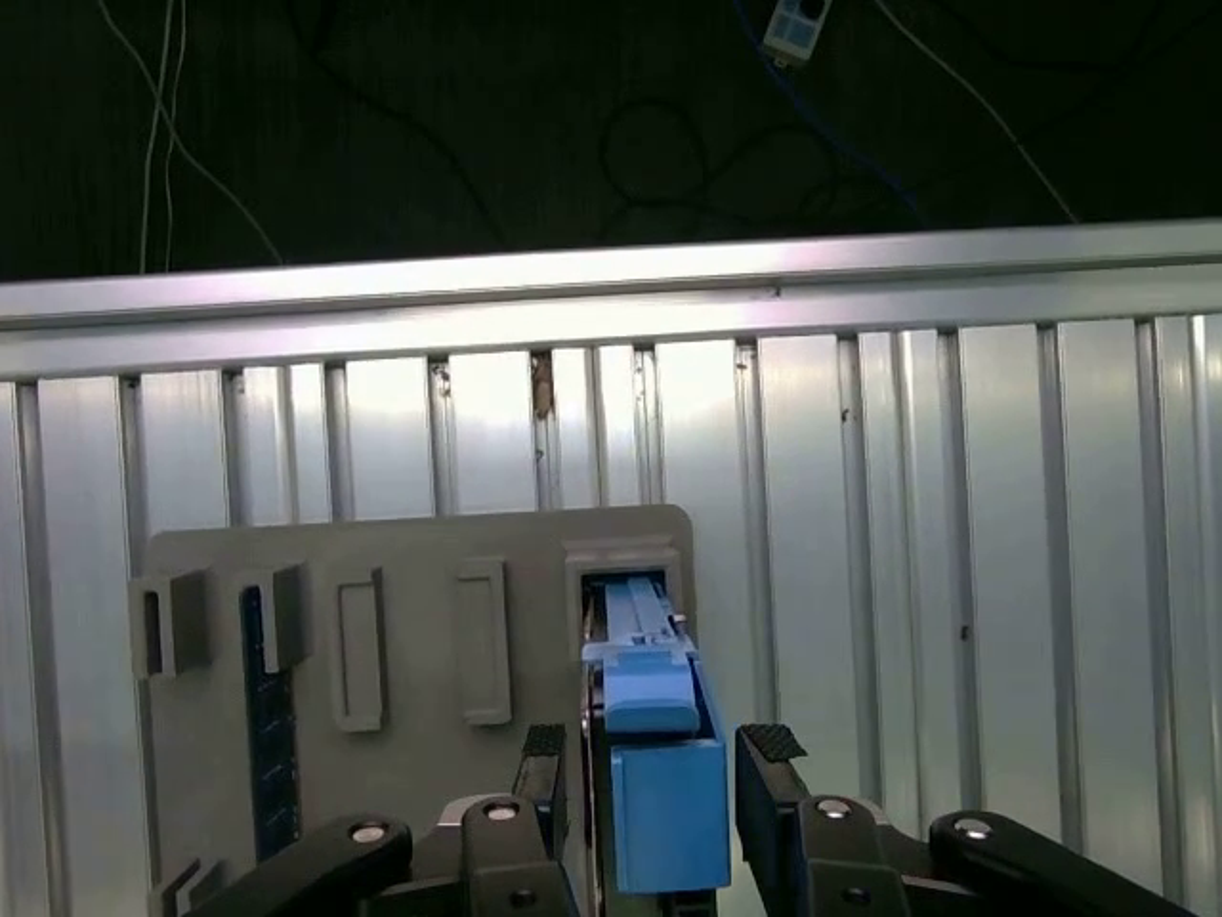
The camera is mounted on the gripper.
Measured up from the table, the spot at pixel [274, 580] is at 30 millimetres.
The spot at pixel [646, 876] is 161 millimetres above the table.
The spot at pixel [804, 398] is 0 millimetres above the table.
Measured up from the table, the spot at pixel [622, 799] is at 161 millimetres.
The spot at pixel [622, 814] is 161 millimetres above the table.
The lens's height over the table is 294 millimetres.
